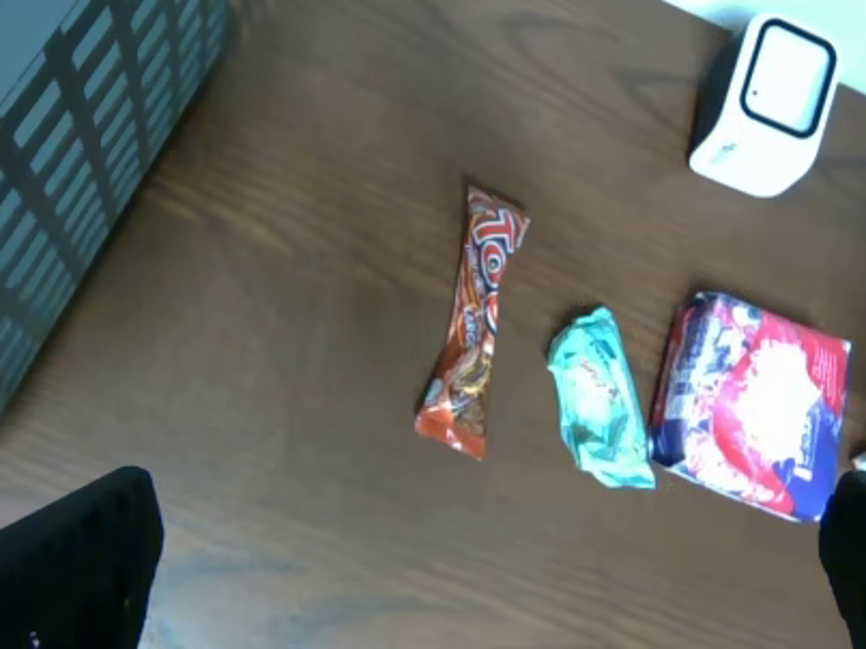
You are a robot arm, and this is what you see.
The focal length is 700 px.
What direction, left or right, puts the gripper in line with the orange printed packet seen at column 450, row 422? Answer in JSON.
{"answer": "left"}
How much does the wrist need to advance for the fingertips to be even with the orange printed packet seen at column 450, row 422, in mm? Answer in JSON.
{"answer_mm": 283}
Does the snack packet seen at column 598, row 398 lie closer than 200 mm to the tips of the claw? Answer in JSON.
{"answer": false}
